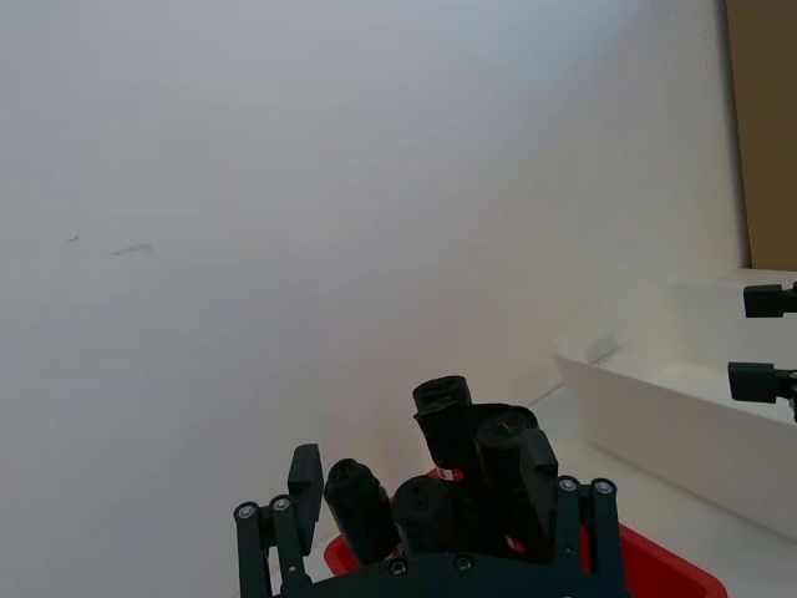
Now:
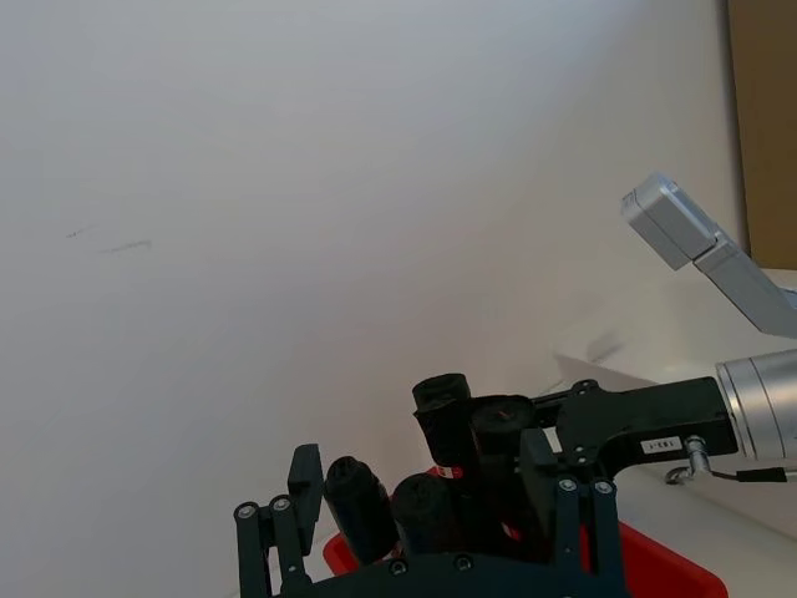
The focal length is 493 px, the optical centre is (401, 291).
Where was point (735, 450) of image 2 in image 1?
moved
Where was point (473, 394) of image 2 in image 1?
[474, 398]
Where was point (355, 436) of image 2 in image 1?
[355, 438]
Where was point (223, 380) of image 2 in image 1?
[224, 382]
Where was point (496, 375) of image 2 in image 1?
[496, 377]
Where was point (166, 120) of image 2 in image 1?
[167, 123]
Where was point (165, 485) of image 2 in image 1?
[165, 487]
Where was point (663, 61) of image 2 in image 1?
[661, 64]
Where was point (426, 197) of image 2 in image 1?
[426, 200]
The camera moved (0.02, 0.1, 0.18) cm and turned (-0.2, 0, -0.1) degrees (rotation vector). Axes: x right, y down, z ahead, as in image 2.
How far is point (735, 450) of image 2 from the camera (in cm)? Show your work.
Match in image 1: it moved, so can't triangulate
Depth ≈ 26.0 cm
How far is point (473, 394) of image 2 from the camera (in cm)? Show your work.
Match in image 1: (474, 398)
Lens distortion: small
Without the rotation = (474, 398) rotated by (0.2, 0, 0.1) degrees = (474, 396)
Disparity in y = 396 − 394 = 2 px, too small to triangulate
Depth ≈ 58.7 cm
